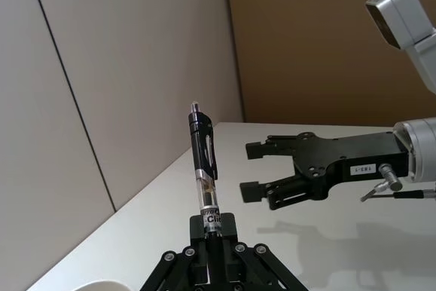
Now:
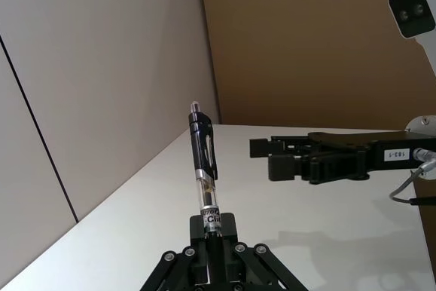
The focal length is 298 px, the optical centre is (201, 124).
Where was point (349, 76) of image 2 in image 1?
[373, 71]
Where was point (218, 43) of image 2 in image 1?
[242, 41]
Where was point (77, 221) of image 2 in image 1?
[115, 210]
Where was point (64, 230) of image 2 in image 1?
[105, 218]
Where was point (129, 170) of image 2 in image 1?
[160, 163]
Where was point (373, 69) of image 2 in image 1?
[399, 64]
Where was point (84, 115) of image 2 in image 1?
[122, 112]
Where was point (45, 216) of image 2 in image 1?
[89, 205]
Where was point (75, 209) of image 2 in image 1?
[114, 199]
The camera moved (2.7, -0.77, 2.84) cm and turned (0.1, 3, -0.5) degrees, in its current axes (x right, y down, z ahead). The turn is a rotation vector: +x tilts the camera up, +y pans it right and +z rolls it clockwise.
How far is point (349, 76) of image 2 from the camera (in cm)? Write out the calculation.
Match in image 1: (373, 71)
Lens distortion: small
Corrected for the turn = (373, 71) rotated by (-0.1, -3, 0.5) degrees = (353, 74)
Shift in x = 353 - 349 = 4 px, too small to triangulate
Depth by eye: about 71.8 cm
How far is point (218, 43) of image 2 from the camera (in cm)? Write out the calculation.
Match in image 1: (242, 41)
Lens distortion: small
Corrected for the turn = (242, 41) rotated by (-0.1, -3, 0.5) degrees = (227, 42)
Shift in x = 227 - 218 = 9 px, too small to triangulate
Depth by eye: about 85.3 cm
